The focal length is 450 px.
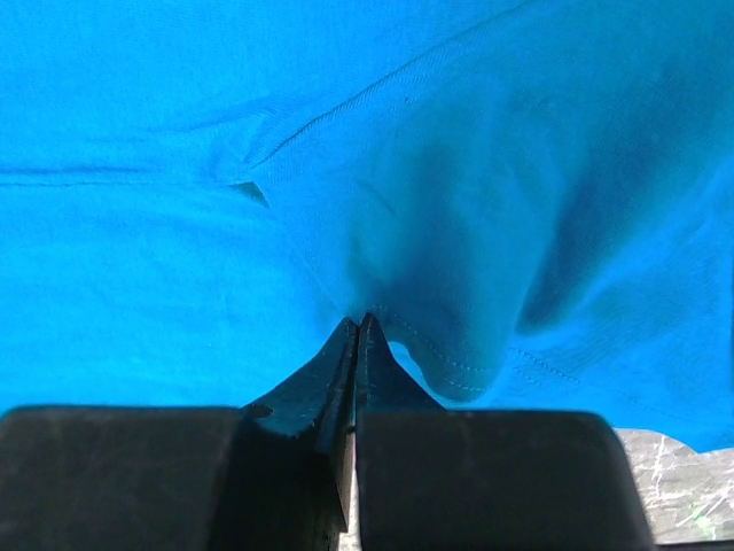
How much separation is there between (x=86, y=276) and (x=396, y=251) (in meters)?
0.096

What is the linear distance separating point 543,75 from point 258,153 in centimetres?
7.1

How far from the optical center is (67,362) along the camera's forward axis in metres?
0.164

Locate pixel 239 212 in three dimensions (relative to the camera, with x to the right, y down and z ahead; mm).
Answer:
(-38, -17, 126)

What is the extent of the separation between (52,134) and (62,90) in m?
0.013

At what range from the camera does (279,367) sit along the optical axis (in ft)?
0.548

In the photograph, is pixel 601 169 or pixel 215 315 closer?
pixel 601 169

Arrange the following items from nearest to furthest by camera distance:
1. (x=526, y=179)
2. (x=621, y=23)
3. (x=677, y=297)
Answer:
1. (x=621, y=23)
2. (x=526, y=179)
3. (x=677, y=297)

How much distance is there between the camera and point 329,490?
0.065 metres

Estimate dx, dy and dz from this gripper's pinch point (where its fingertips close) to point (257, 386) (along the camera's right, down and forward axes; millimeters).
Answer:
(-41, 25, 25)

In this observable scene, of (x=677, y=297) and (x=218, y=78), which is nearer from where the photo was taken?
(x=218, y=78)

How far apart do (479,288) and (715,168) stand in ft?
0.219

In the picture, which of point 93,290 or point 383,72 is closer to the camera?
point 383,72

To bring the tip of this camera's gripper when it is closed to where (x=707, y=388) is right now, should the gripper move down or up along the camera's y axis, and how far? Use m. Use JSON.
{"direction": "down", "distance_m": 0.023}

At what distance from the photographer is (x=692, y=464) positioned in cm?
20.6

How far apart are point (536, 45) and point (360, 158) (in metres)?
0.048

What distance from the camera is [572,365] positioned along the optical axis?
156 millimetres

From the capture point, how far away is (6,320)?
15.0cm

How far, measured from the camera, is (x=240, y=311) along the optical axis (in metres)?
0.149

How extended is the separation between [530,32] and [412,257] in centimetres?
6.4

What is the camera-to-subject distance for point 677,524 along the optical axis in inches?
9.56

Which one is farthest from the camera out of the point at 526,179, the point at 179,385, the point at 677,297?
the point at 179,385

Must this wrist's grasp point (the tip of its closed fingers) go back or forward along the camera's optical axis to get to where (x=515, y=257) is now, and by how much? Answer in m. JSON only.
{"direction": "back", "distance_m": 0.019}

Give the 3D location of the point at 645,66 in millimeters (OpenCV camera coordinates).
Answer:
(60, -46, 100)

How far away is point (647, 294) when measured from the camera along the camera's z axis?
13.7 centimetres

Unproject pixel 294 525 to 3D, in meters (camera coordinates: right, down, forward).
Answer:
(-0.010, 0.031, 0.054)

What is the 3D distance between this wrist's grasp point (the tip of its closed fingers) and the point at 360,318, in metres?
0.004
